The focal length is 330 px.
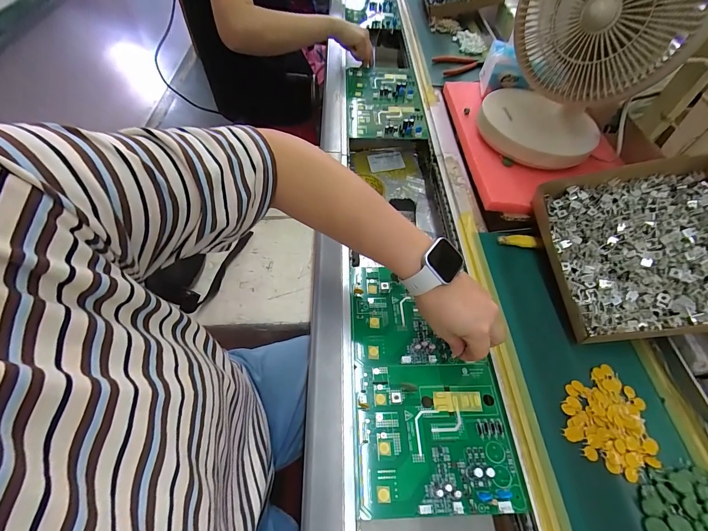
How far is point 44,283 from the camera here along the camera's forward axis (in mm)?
188

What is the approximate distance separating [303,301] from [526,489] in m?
0.470

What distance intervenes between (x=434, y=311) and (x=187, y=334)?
0.230m

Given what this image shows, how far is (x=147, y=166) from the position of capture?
23.5 cm

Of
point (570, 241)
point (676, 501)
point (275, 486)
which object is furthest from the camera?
point (275, 486)

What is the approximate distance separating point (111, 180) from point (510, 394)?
412mm

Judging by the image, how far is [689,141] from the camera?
0.457 metres

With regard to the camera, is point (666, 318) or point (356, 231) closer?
point (356, 231)

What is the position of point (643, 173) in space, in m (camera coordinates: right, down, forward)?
(0.393, -0.125, 0.442)

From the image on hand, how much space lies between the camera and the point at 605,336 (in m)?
0.377

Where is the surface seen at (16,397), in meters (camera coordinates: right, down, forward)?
(-0.169, 0.066, 0.163)

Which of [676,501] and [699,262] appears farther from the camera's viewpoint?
[699,262]

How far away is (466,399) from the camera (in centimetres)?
36.0

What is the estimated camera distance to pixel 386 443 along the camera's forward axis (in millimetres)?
333

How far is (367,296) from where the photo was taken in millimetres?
430

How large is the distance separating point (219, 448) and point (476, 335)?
255mm

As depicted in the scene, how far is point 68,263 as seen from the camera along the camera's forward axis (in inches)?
7.62

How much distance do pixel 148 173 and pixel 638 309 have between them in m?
0.514

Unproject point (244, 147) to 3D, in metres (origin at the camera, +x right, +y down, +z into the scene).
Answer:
(-0.100, -0.108, 0.298)

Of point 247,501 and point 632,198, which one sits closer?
point 247,501

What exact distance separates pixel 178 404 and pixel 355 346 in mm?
200

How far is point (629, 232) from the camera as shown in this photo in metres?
0.412

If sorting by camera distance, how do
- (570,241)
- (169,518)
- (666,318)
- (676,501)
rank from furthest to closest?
(570,241)
(666,318)
(676,501)
(169,518)
